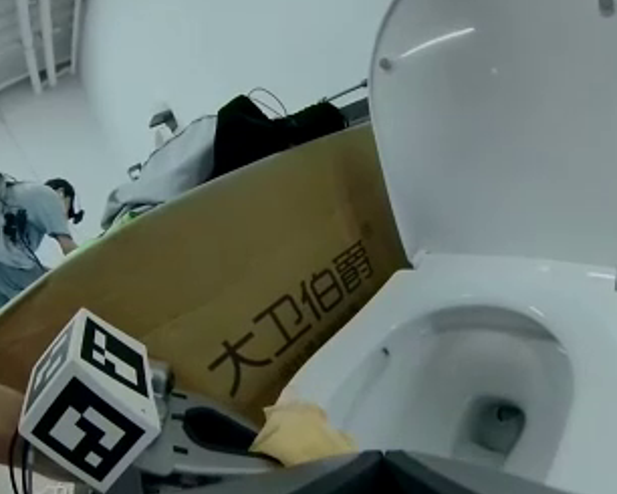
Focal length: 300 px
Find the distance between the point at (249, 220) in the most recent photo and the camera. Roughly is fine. ~43 cm
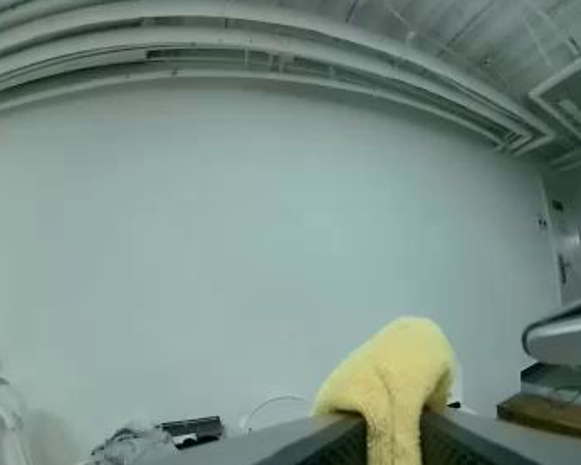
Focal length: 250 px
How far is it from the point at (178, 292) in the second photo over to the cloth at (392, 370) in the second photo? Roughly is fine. ~125 cm
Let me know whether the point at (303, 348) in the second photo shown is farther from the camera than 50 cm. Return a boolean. true
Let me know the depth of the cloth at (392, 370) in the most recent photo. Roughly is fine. ~9 cm
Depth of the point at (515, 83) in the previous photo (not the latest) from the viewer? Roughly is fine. ~27 cm
